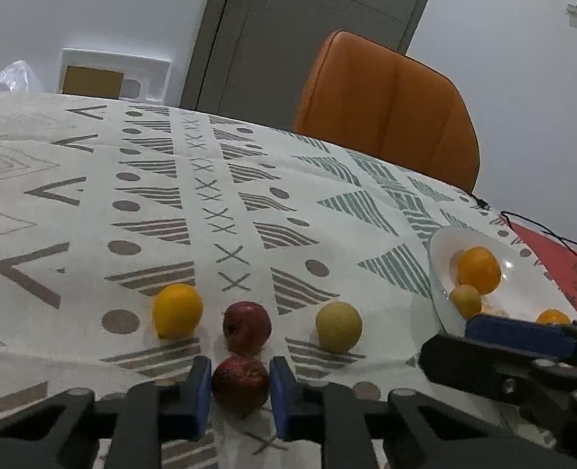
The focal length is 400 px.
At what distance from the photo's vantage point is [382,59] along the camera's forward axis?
2.456 feet

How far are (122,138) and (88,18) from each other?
135.5 centimetres

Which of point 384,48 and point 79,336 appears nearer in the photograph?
point 79,336

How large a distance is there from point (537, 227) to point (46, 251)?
0.814m

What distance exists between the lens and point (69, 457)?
0.198 feet

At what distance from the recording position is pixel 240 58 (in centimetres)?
150.7

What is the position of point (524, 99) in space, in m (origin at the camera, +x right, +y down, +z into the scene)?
(0.747, -0.433, 1.023)

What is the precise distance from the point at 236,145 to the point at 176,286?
24.1 centimetres

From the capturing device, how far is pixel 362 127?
0.755 meters

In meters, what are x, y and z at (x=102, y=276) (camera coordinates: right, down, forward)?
(-0.095, 0.020, 0.185)

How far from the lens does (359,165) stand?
47.6cm

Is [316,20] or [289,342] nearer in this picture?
[289,342]

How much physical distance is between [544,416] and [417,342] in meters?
0.149

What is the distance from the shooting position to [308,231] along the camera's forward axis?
290 millimetres

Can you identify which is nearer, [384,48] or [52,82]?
[384,48]

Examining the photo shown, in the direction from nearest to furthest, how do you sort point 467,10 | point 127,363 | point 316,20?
point 127,363, point 467,10, point 316,20

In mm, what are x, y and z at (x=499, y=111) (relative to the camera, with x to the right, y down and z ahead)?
(703, -415, 1125)

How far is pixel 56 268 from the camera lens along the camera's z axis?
177 millimetres

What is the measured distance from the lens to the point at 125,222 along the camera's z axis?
0.227 metres

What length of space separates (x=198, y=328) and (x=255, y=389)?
61 mm

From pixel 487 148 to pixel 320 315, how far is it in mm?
1210

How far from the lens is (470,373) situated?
13.2 centimetres

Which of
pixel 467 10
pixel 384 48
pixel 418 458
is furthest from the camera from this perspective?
pixel 467 10
